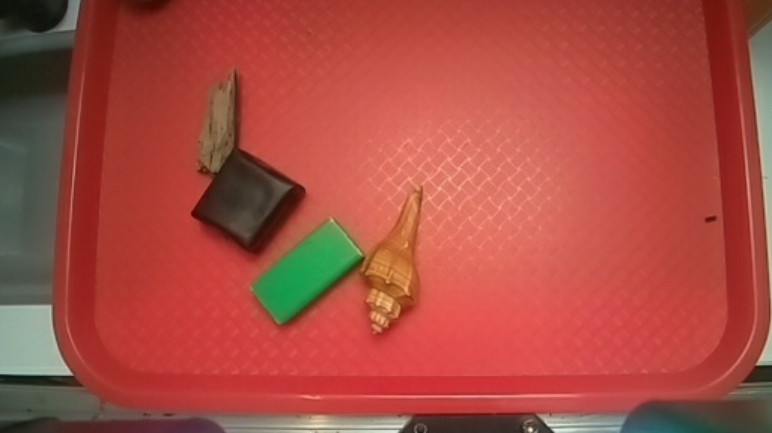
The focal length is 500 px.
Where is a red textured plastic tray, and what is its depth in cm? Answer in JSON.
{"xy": [560, 80], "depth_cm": 30.2}
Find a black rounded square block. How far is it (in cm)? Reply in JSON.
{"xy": [247, 199], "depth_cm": 27.8}
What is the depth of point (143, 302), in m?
0.296
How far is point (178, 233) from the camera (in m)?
0.299
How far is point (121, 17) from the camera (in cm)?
31.3
